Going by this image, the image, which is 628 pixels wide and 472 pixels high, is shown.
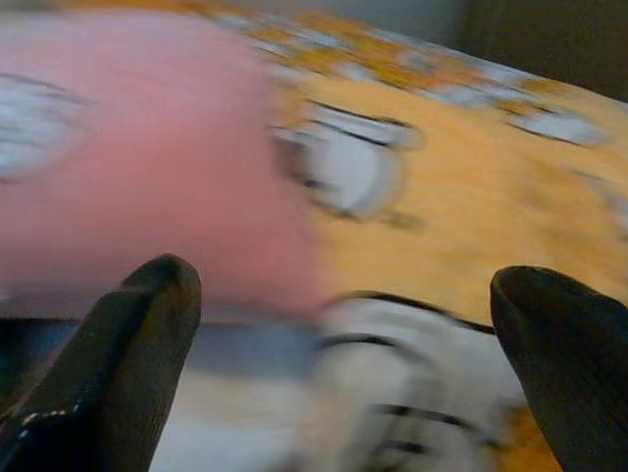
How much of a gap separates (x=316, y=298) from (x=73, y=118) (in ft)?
0.62

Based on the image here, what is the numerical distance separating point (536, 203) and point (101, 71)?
381 millimetres

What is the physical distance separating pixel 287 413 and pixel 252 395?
0.03 m

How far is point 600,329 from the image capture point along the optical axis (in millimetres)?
71

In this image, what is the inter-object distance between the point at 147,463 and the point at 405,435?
0.27 m

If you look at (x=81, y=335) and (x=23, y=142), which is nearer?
(x=81, y=335)

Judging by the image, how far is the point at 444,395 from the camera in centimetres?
32.0

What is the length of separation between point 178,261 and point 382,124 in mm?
403

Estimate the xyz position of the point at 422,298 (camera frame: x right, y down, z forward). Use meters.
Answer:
(0.081, 0.047, 0.338)

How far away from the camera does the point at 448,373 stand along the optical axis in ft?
1.06

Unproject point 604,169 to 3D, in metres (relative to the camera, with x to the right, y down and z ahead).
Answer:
(0.332, -0.076, 0.512)

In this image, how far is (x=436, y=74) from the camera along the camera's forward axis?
0.83 m

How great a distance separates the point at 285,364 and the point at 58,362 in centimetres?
25.5

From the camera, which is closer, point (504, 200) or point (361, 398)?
point (361, 398)

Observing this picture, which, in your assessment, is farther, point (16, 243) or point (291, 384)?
point (291, 384)

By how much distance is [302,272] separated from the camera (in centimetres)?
28.1

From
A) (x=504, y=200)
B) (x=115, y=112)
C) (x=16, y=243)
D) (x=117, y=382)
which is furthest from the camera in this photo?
(x=504, y=200)

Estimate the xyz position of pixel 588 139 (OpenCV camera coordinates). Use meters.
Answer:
(0.373, -0.131, 0.608)

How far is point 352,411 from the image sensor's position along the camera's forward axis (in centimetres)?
29.6

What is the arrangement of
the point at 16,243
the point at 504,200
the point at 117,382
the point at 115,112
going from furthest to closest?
the point at 504,200 > the point at 115,112 > the point at 16,243 > the point at 117,382

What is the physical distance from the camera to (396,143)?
0.45m

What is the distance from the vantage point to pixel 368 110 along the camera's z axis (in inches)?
19.22

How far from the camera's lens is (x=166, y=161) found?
0.27 m
